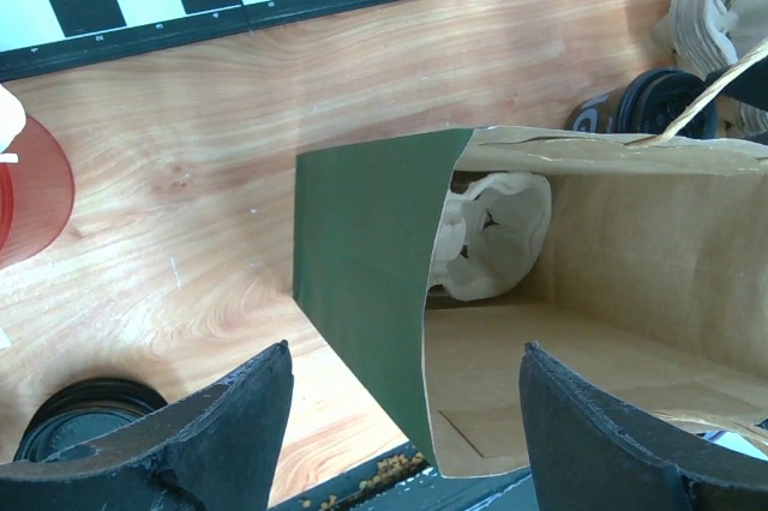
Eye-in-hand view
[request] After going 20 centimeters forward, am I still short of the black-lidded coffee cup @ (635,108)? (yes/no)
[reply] yes
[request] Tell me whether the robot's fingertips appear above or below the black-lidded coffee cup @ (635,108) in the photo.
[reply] below
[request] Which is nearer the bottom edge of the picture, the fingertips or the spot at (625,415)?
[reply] the spot at (625,415)
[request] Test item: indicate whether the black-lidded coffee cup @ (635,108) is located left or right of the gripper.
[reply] right
